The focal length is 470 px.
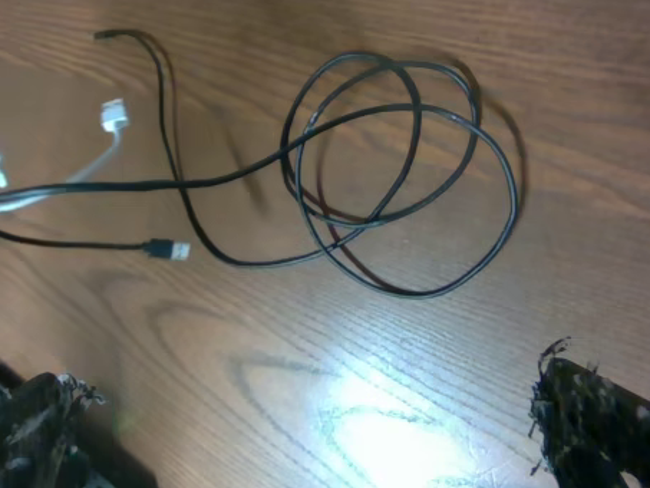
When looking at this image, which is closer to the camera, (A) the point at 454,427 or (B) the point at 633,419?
(B) the point at 633,419

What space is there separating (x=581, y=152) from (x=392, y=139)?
0.418ft

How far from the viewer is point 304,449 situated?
1.284 feet

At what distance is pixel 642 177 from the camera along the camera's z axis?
0.298 metres

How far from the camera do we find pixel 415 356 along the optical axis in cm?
35.4

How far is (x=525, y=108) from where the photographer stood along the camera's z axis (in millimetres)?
325

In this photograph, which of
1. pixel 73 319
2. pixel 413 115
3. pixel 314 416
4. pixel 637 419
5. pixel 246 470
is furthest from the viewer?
pixel 73 319

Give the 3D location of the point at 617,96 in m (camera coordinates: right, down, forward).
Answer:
(0.183, -0.092, 0.303)

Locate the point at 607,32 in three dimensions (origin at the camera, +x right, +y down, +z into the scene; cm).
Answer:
(17.9, -13.5, 30.6)

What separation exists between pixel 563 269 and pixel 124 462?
0.461 metres

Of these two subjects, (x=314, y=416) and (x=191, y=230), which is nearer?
(x=314, y=416)

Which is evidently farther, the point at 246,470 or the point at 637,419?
the point at 246,470

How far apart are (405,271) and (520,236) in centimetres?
8.3

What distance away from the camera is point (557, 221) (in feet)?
1.039

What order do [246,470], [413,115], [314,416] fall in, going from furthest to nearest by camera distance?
[246,470], [314,416], [413,115]

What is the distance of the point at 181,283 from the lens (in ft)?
1.480

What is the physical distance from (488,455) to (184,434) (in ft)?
0.918

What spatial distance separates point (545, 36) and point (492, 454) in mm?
287

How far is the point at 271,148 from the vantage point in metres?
0.409

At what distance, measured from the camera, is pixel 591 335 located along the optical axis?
12.10 inches

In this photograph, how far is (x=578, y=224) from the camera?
31.1 cm

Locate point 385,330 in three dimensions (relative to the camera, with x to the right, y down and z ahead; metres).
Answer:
(0.046, 0.067, 0.364)

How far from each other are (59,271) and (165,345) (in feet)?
0.607
